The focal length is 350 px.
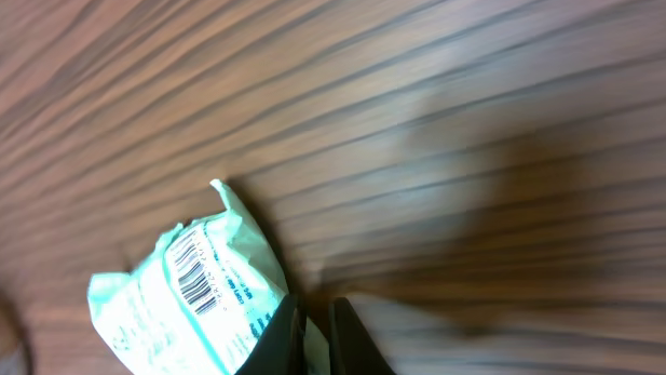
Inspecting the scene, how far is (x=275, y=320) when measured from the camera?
0.074 m

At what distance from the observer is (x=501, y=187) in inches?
3.54

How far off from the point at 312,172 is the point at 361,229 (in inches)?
0.89

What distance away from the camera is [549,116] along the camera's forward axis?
84mm

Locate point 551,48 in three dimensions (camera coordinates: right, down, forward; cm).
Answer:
(5.1, -3.3, 8.3)

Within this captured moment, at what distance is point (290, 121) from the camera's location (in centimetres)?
10.8

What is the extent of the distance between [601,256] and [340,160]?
6.9 cm

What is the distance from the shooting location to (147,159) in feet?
0.428

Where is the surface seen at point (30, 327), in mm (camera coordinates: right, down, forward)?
(-152, 71, 172)

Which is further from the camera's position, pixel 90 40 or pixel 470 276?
pixel 90 40

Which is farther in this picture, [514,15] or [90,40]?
[90,40]

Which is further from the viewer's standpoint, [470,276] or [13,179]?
[13,179]

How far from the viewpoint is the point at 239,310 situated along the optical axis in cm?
9.8

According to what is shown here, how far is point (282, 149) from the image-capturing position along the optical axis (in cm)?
11.0

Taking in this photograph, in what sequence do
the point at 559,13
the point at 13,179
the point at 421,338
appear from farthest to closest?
the point at 13,179, the point at 421,338, the point at 559,13

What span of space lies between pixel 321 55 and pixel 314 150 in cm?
2.8

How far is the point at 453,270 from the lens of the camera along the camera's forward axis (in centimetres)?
9.7

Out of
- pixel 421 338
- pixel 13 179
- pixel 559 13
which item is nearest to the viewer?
pixel 559 13

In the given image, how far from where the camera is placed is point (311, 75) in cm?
10.4

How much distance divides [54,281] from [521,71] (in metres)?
0.205

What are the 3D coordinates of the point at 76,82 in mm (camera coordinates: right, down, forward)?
(-104, -42, 138)

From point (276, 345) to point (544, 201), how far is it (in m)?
0.071

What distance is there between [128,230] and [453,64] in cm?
13.2
